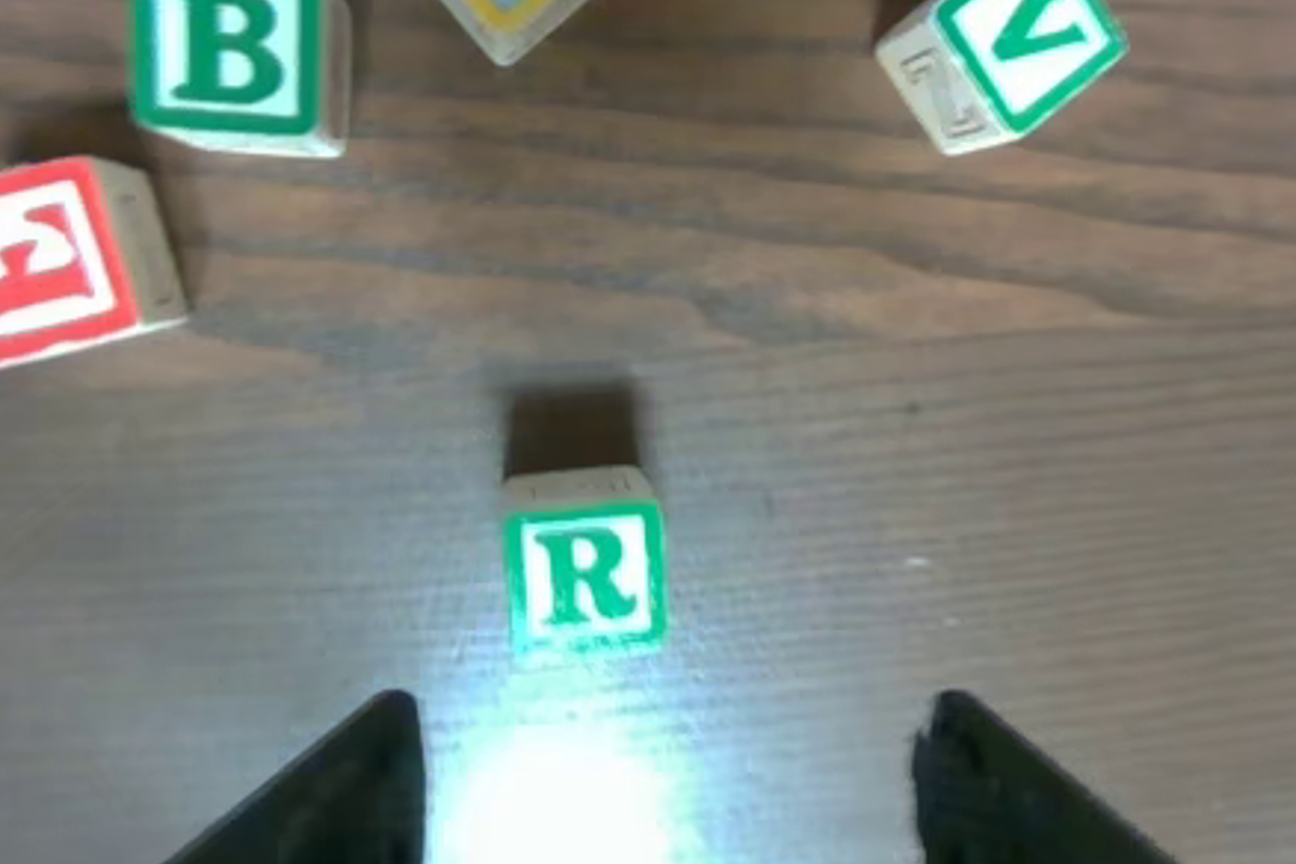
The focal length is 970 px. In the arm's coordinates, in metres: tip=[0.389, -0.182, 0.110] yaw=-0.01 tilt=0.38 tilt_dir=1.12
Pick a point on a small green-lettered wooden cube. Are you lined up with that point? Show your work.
Small green-lettered wooden cube: pixel (581, 513)
Going straight down, the gripper lands at: (578, 534)
Gap right in the image ≈ 0.000 m
Gap up in the image ≈ 0.004 m
Image right, in the arm's axes = (cos(yaw), sin(yaw)) = (cos(-0.01), sin(-0.01)) = (1.000, -0.010)
Image up, in the arm's axes = (-sin(yaw), cos(yaw)) = (0.010, 1.000)
Move = gap right · image right + gap up · image up = 0.000 · (1.000, -0.010) + 0.004 · (0.010, 1.000) = (0.000, 0.004) m
New position = tip + move = (0.389, -0.182) + (0.000, 0.004) = (0.389, -0.178) m
Distance to move = √(0.000² + 0.004²) = 0.004 m
Lined up (within 0.02 m)? 0.004 < 0.02, so yes
